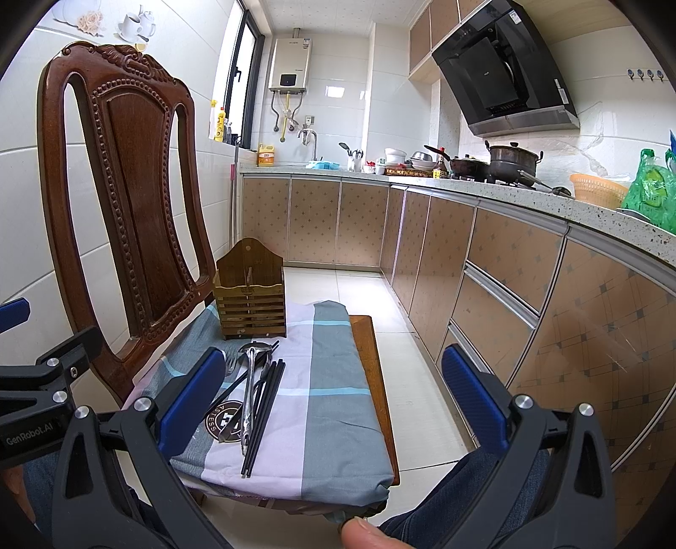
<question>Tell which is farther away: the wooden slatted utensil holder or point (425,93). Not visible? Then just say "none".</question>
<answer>Point (425,93).</answer>
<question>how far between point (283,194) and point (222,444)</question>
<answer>1823 mm.</answer>
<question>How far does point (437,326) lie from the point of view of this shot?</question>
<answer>1018 mm.</answer>
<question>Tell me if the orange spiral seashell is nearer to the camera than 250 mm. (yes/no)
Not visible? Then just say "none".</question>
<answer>none</answer>
